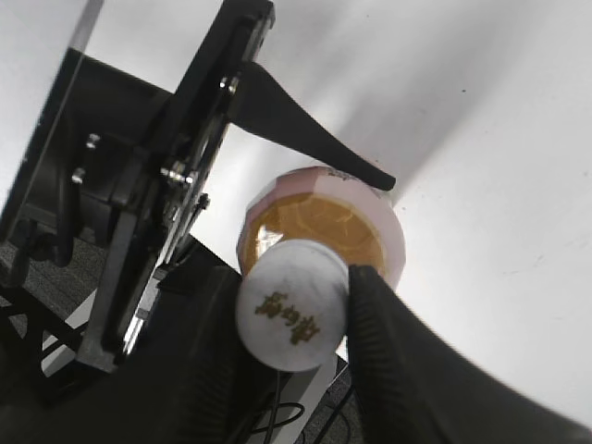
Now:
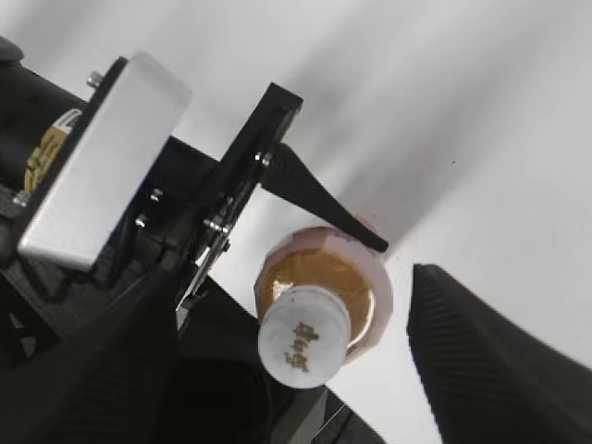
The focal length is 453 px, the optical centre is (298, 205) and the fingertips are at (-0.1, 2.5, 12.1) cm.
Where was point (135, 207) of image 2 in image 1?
[70, 160]
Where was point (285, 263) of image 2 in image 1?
[268, 214]
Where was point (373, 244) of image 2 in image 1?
[376, 182]
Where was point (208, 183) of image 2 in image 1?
[163, 122]
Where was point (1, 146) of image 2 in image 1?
out of view
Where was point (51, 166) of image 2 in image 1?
out of view
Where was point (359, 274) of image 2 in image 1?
[362, 220]
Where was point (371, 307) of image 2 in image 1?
[381, 258]
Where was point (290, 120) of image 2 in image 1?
[262, 34]
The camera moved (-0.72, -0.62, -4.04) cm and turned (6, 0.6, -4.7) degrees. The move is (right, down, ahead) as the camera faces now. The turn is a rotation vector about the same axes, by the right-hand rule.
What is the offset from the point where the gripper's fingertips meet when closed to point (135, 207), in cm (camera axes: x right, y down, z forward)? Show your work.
Match in image 1: (70, 160)
Lens distortion: small
Without the rotation = (70, 160) rotated by (-6, -0.6, 4.7) degrees = (68, 189)
Shift in x = 68 - 135 = -67 px
Pixels from centre = 68 - 298 = -230 px
Depth = (focal length × move right - pixels from centre × move ahead) / shift = (453 × (-0.72) - (-230) × (-4.04)) / (-67) = (-326.16 - 929.2) / (-67) = -1255.36 / (-67) = 18.7 cm
Right of the camera = (x - centre x) × depth / focal length = (135 - 298) × 18.7 / 453 = -6.7 cm
Down from the camera = (y - centre y) × depth / focal length = (207 - 205) × 18.7 / 453 = 0.1 cm
From the fingertips = (right, down, depth) - fingertips = (-6.7, 0.1, 18.7) - (-0.1, 2.5, 12.1) = (-6.6, -2.4, 6.6) cm
Between the fingers? no
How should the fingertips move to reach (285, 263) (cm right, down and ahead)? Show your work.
Match in image 1: (268, 214)
Lens distortion: small
Without the rotation = (268, 214) rotated by (-6, -0.6, 4.7) degrees = (260, 259)
Shift in x = 260 - 285 = -25 px
Pixels from centre = 260 - 298 = -38 px
Depth = (focal length × move right - pixels from centre × move ahead) / shift = (453 × (-0.72) - (-38) × (-4.04)) / (-25) = (-326.16 - 153.52) / (-25) = -479.68 / (-25) = 19.2 cm
Right of the camera = (x - centre x) × depth / focal length = (285 - 298) × 19.2 / 453 = -0.6 cm
Down from the camera = (y - centre y) × depth / focal length = (263 - 205) × 19.2 / 453 = 2.5 cm
From the fingertips = (right, down, depth) - fingertips = (-0.6, 2.5, 19.2) - (-0.1, 2.5, 12.1) = (-0.5, 0.0, 7.1) cm
Between the fingers? no
